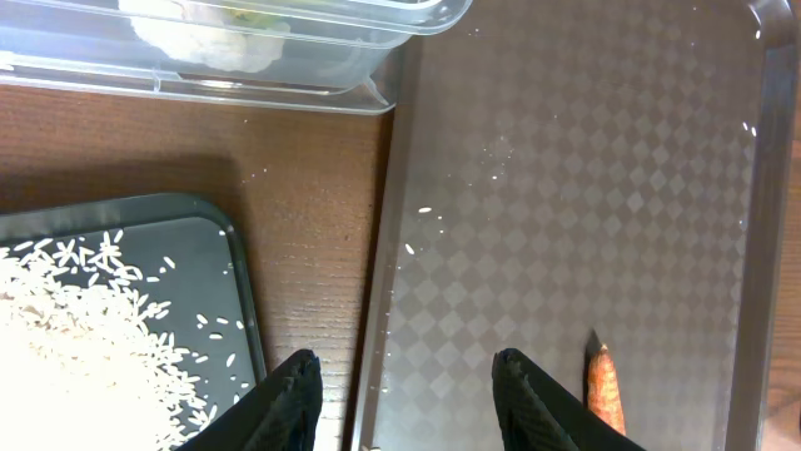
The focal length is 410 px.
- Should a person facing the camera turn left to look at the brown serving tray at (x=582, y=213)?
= yes
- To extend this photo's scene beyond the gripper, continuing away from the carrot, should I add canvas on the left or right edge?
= left
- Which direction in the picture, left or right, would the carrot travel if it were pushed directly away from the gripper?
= right
